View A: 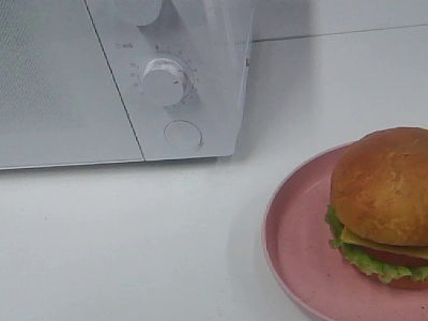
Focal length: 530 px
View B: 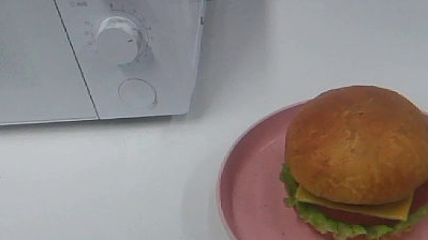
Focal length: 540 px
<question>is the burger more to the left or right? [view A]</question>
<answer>right</answer>
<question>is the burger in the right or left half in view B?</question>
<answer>right</answer>
